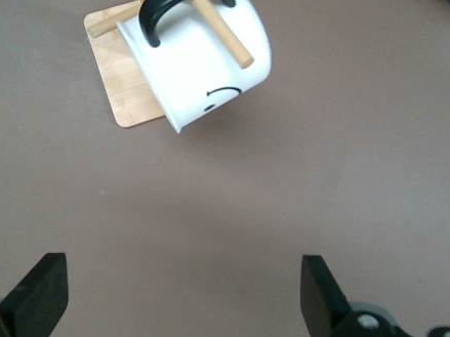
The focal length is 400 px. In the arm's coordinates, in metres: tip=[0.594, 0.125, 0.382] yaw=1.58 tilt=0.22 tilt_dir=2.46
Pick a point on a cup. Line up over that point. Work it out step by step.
Cup: at (203, 62)
Spot straight below the gripper: (162, 195)
Gap right in the image: about 0.022 m
Gap up in the image: about 0.113 m
Image right, in the arm's axes = (cos(yaw), sin(yaw)) = (cos(1.58), sin(1.58)) = (-0.009, 1.000)
Image up, in the arm's axes = (-sin(yaw), cos(yaw)) = (-1.000, -0.009)
Move = gap right * image right + gap up * image up = 0.022 * (-0.009, 1.000) + 0.113 * (-1.000, -0.009) = (-0.113, 0.021) m
New position = tip + move = (0.594, 0.125) + (-0.113, 0.021) = (0.481, 0.146) m
Distance to move = sqrt((-0.113)^2 + 0.021^2) = 0.115 m
Already lined up (within 0.02 m)? 0.115 >= 0.02, so no
